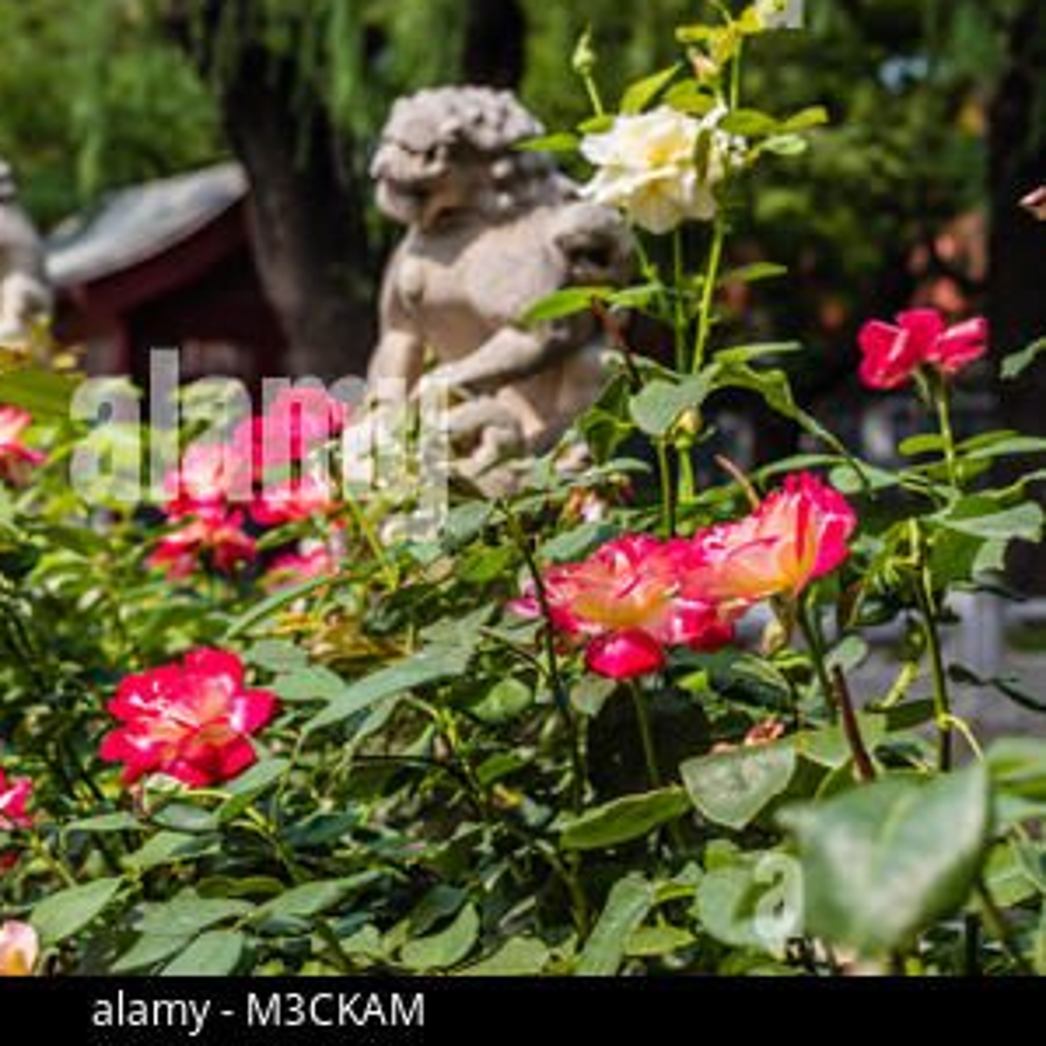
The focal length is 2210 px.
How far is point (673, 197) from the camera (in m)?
1.341
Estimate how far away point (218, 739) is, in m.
1.174
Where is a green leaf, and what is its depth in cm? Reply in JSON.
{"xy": [890, 858], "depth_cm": 84.7}
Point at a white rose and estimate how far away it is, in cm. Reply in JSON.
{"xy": [655, 166], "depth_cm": 133.7}
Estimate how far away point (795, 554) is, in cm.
106.2
